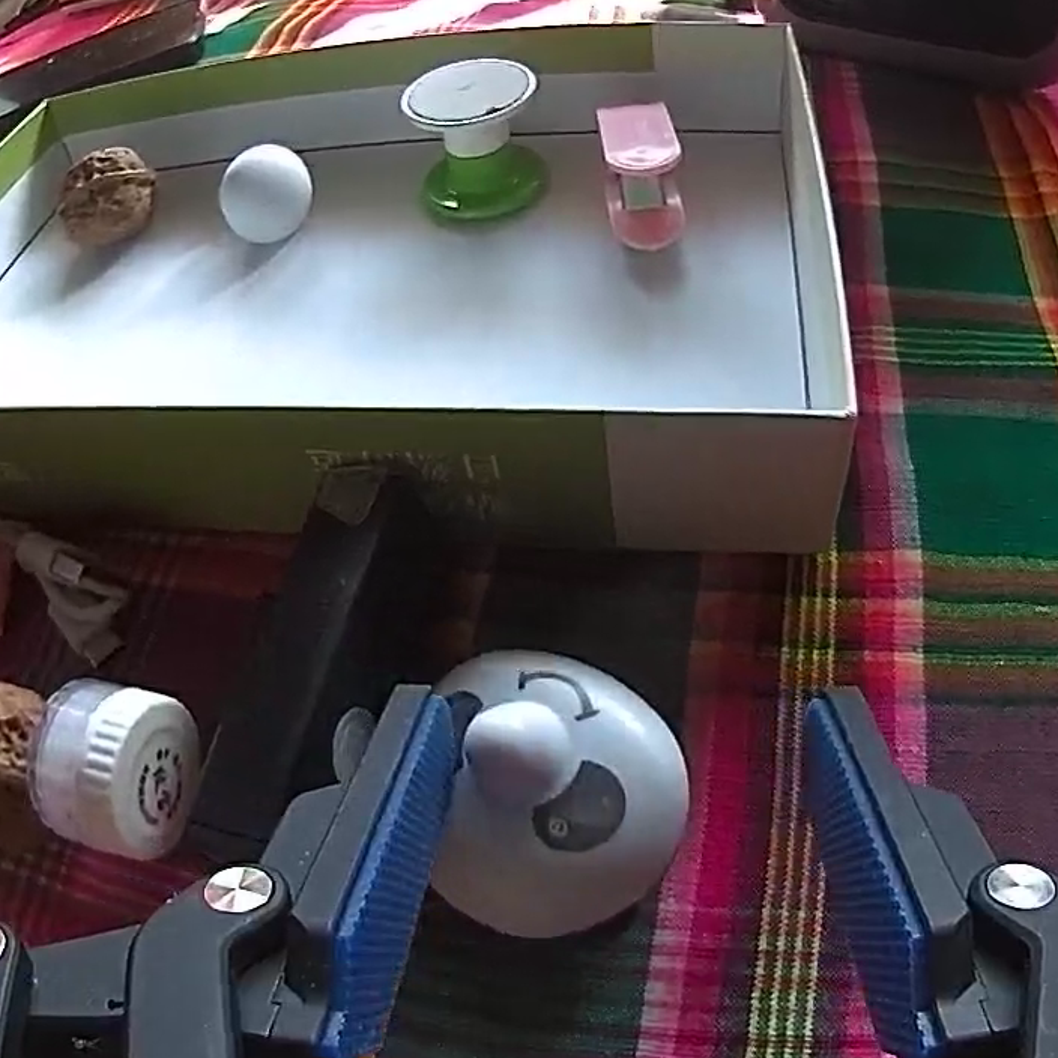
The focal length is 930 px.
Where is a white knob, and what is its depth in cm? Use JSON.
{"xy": [520, 755], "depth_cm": 10.6}
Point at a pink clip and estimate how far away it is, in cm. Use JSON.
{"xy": [637, 137], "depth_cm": 20.7}
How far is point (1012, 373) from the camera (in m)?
0.186
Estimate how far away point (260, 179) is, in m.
0.218
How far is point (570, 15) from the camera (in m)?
0.318
